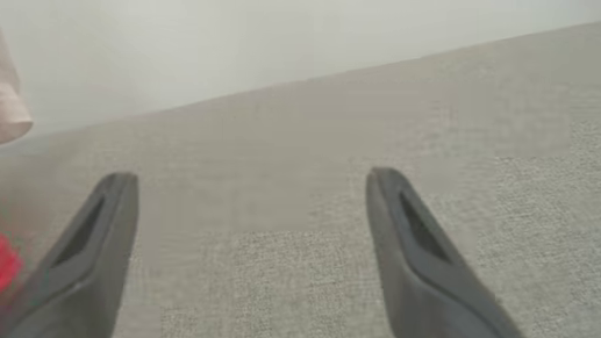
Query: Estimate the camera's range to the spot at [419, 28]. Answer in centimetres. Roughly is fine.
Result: 63 cm
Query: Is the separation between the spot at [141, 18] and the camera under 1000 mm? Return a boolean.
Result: true
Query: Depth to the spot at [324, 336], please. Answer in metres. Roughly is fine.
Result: 0.23 m
